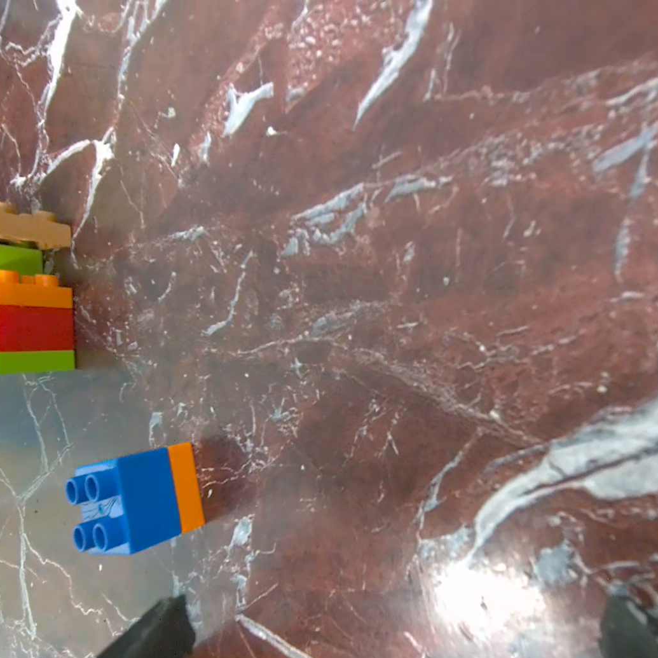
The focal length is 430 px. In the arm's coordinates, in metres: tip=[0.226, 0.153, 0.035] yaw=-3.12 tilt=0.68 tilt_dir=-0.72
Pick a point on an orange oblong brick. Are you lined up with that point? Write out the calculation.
Orange oblong brick: at (2, 287)
Where the gripper would land if it went straight down: (447, 568)
Gap right in the image ~ -0.202 m
Gap up in the image ~ 0.084 m
Image right, in the arm's axes = (cos(yaw), sin(yaw)) = (cos(-3.12), sin(-3.12)) = (-1.000, -0.022)
Image up, in the arm's axes = (-sin(yaw), cos(yaw)) = (0.022, -1.000)
Move = gap right * image right + gap up * image up = -0.202 * (-1.000, -0.022) + 0.084 * (0.022, -1.000) = (0.204, -0.080) m
Goal = tip + move = (0.226, 0.153) + (0.204, -0.080) = (0.430, 0.073) m
Length of the move = sqrt(0.204**2 + (-0.080)**2) = 0.219 m
Lined up (within 0.02 m)? 0.219 >= 0.02, so no
